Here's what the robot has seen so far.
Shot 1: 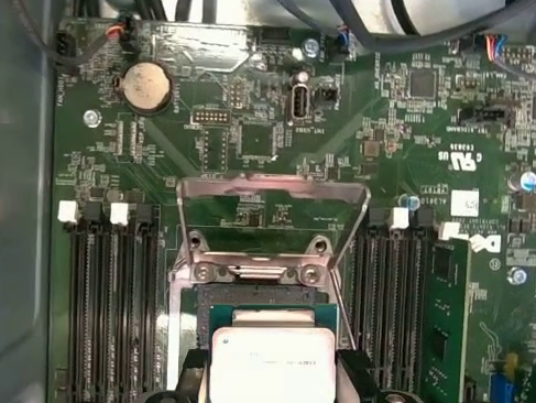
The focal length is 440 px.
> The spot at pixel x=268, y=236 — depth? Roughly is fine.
0.20 metres
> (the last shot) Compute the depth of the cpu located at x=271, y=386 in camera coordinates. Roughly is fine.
0.15 metres
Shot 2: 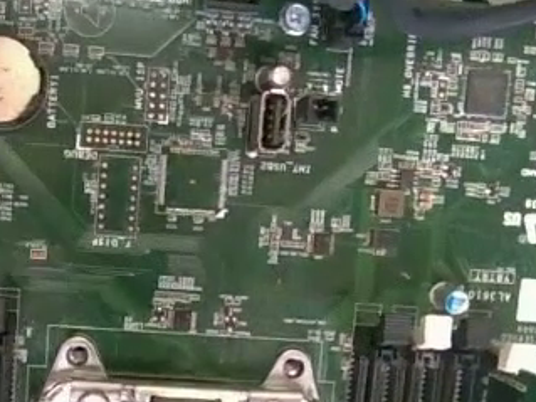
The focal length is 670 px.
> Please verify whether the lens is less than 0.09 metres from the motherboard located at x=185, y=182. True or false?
false
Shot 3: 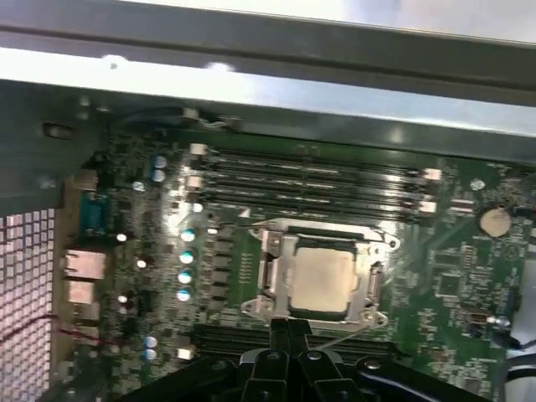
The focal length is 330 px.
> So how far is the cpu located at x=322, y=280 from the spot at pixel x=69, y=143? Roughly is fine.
0.17 metres
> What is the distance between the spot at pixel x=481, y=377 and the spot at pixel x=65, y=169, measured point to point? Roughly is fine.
0.31 metres
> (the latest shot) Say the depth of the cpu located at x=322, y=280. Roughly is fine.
0.23 metres
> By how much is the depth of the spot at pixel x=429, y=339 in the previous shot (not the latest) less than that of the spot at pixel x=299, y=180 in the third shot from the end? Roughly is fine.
0.03 metres
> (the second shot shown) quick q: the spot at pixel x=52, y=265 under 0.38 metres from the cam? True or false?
true
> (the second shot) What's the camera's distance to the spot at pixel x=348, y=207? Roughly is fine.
0.18 metres
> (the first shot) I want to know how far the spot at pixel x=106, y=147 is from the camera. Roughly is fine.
0.19 metres
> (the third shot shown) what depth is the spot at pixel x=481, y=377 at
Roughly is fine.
0.24 metres
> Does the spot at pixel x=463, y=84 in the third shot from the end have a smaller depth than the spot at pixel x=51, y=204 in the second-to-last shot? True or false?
false
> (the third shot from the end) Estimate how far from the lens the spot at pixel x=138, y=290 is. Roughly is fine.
0.19 metres
